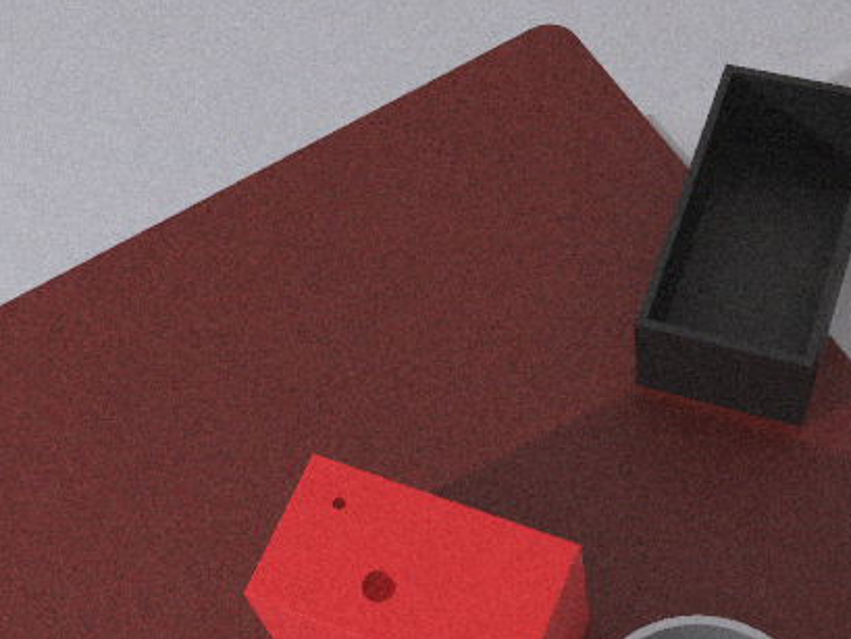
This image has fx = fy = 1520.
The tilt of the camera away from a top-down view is 32 degrees.
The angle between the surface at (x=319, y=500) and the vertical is 90 degrees.
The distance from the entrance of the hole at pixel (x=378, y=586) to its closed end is 0.8 centimetres.
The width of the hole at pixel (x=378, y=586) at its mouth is 1.3 centimetres.
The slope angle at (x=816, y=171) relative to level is 0 degrees.
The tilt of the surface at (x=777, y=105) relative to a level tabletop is 90 degrees.
